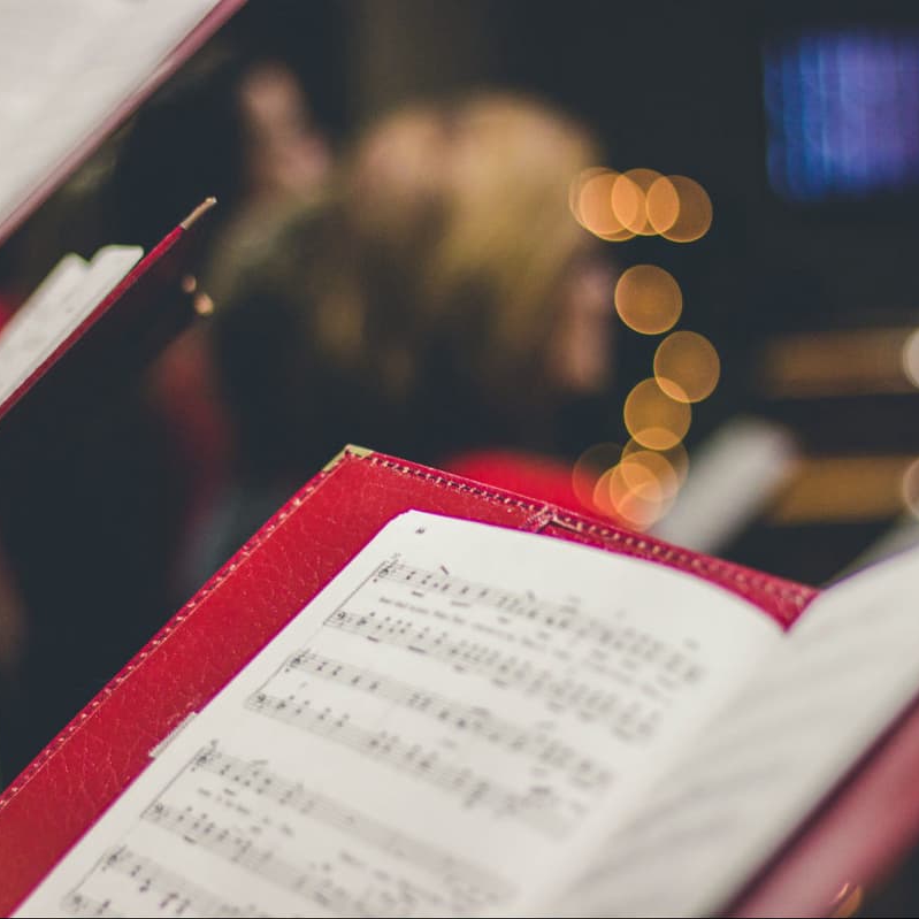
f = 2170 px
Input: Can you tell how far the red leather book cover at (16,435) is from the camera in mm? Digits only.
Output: 867
